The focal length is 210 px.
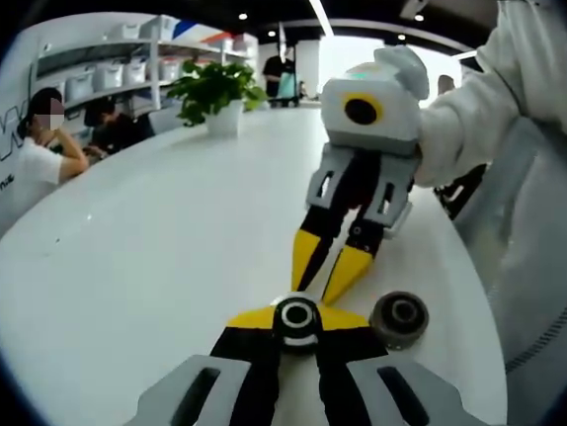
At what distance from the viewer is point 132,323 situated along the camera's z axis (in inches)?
4.70

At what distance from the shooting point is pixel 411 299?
0.117 meters

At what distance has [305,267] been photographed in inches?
5.65

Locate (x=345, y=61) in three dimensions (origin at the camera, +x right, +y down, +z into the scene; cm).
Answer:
(140.8, -353.8, 382.3)

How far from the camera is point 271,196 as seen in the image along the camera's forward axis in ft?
0.960

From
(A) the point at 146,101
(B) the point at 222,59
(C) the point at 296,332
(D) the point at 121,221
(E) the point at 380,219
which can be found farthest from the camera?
(B) the point at 222,59

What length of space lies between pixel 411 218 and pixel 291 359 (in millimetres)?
217

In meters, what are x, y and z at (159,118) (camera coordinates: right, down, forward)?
(-0.739, -0.553, 0.991)

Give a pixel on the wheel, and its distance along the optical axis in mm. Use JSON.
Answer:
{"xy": [296, 318], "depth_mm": 117}

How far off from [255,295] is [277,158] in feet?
1.102

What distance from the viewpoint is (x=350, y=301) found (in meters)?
0.144

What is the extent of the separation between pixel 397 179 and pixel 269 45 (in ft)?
18.521

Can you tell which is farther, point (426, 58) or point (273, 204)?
point (426, 58)

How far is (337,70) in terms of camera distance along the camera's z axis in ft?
13.060

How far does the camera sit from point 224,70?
1.847 ft

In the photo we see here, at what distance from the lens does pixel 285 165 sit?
0.395 m

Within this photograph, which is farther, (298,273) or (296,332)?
(298,273)
